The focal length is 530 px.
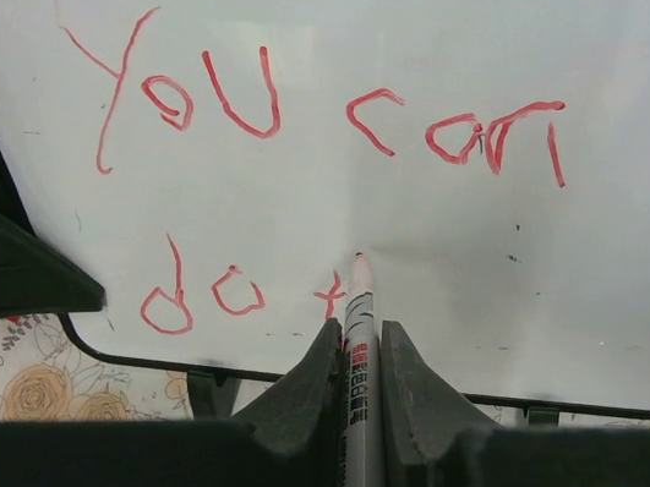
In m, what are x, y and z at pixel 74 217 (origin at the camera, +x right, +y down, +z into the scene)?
(-0.107, -0.011, 0.236)

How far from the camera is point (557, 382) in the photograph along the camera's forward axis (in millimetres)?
223

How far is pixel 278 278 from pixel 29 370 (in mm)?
175

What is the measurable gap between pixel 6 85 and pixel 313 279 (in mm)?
137

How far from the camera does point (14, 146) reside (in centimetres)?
22.5

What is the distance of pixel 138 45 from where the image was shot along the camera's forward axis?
0.19 metres

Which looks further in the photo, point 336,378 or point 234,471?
point 336,378

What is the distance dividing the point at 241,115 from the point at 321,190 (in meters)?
0.04

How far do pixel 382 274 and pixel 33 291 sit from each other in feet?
0.49

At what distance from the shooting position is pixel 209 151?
0.20m

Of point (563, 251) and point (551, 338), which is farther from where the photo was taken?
point (551, 338)

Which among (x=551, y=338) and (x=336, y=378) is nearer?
(x=336, y=378)

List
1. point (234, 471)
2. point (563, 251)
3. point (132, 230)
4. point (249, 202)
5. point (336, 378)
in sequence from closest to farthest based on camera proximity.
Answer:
point (234, 471) < point (336, 378) < point (563, 251) < point (249, 202) < point (132, 230)

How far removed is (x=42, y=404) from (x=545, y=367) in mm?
263

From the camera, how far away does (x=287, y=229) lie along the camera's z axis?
214 mm

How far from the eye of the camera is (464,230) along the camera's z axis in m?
0.20

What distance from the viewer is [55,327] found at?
316 mm

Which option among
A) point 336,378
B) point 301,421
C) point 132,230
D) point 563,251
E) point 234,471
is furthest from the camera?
point 132,230

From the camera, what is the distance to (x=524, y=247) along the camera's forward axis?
0.20 metres

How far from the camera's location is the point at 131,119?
205mm

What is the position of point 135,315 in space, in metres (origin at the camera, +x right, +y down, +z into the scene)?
(-0.090, 0.035, 0.259)

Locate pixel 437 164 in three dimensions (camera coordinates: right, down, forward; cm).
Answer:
(4.0, -2.8, 18.6)

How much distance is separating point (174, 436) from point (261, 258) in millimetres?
192
